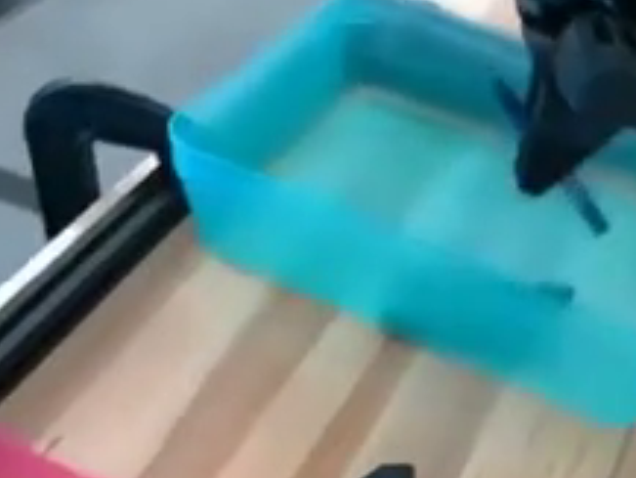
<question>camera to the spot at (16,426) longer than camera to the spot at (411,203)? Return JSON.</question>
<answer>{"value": false}</answer>
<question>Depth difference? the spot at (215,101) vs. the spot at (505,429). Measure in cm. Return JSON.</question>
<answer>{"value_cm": 8.1}</answer>
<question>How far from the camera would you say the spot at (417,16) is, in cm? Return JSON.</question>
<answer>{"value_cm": 58.2}</answer>
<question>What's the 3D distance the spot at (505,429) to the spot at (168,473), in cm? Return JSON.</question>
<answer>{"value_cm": 14.4}</answer>
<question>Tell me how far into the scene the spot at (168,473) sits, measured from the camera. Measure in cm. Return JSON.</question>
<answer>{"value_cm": 39.4}</answer>
